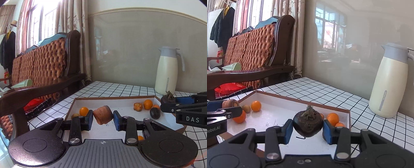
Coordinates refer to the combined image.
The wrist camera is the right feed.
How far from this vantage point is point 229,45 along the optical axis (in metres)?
1.491

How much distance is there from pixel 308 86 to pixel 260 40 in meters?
0.502

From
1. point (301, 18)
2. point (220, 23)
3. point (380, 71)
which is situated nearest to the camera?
point (380, 71)

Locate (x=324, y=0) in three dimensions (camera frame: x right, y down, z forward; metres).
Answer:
(0.085, -0.515, 0.586)

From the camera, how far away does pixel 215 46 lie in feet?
5.735

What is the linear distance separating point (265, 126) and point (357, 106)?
350mm

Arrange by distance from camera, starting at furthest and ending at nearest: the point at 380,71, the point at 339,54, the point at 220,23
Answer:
the point at 220,23 > the point at 339,54 > the point at 380,71

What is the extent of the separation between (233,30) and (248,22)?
12.18 inches

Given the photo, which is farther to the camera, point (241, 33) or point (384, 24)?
point (241, 33)

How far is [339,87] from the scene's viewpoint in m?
0.647

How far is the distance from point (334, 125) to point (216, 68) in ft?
6.144

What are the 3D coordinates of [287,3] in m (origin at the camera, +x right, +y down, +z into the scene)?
(-0.156, -0.576, 0.689)

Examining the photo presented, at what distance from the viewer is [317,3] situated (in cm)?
62.1

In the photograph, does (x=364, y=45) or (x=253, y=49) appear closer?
(x=364, y=45)

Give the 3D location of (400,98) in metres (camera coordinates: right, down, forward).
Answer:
(0.335, 0.046, 0.343)

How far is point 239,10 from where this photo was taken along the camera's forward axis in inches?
56.62

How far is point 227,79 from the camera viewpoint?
44.6 cm

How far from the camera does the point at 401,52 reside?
11.97 inches

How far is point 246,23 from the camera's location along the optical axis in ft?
5.414

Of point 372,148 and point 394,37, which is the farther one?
point 394,37

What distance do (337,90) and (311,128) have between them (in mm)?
475

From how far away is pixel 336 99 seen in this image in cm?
49.6

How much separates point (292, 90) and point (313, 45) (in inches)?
13.43
